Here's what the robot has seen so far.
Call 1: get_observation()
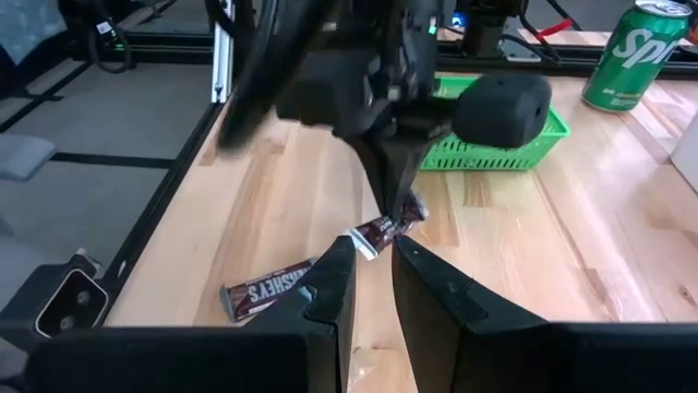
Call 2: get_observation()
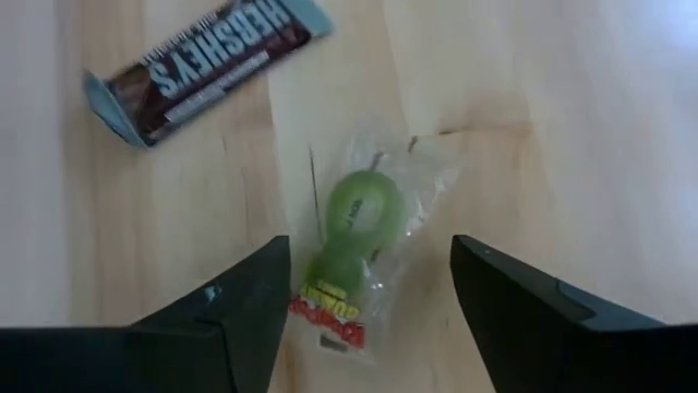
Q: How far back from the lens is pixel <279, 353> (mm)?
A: Around 109 mm
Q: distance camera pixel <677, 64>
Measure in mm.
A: Around 126 mm
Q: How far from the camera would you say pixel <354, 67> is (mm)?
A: Around 127 mm
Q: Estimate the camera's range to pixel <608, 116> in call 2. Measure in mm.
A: Around 122 mm
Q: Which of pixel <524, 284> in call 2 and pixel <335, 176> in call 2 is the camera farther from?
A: Pixel <335, 176> in call 2
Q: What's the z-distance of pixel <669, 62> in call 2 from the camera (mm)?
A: Around 126 mm
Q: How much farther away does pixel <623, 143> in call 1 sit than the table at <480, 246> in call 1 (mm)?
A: Around 105 mm
